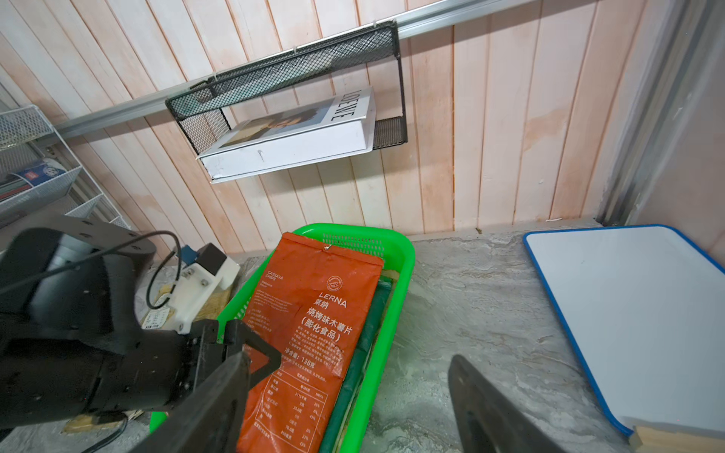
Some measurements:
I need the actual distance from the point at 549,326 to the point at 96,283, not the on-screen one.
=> 19.8 inches
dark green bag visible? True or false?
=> true
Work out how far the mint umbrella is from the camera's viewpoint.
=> not in this picture
